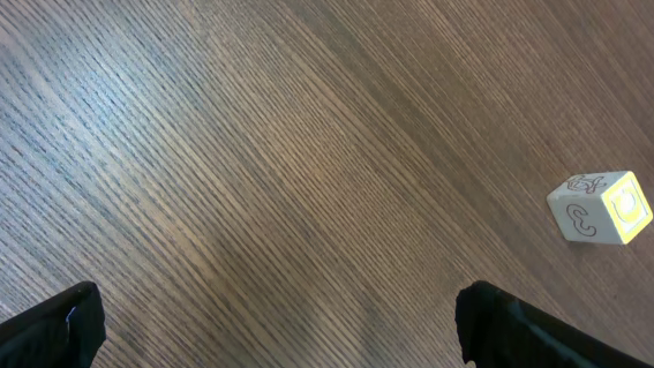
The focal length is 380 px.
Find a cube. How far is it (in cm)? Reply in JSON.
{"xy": [598, 203], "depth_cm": 19.5}
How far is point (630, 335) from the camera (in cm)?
23.0
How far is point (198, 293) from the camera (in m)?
0.156
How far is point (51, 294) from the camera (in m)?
0.139
